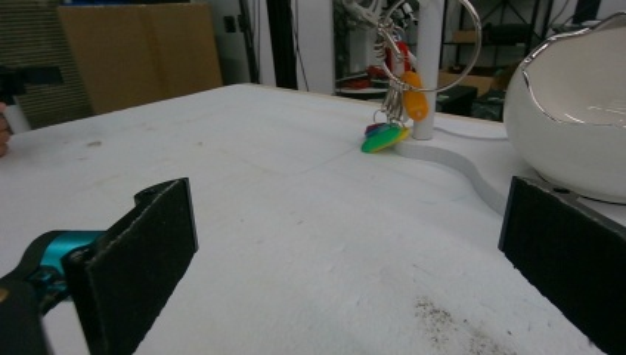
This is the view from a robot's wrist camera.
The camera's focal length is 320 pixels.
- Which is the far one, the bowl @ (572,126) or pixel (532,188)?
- the bowl @ (572,126)
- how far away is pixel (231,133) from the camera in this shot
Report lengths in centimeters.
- 42.1 centimeters
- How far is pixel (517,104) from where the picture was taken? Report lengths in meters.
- 0.215 meters
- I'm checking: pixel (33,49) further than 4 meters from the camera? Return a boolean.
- false
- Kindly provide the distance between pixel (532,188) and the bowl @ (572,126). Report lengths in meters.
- 0.138 meters
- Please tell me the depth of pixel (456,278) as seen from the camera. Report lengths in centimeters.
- 17.3 centimeters
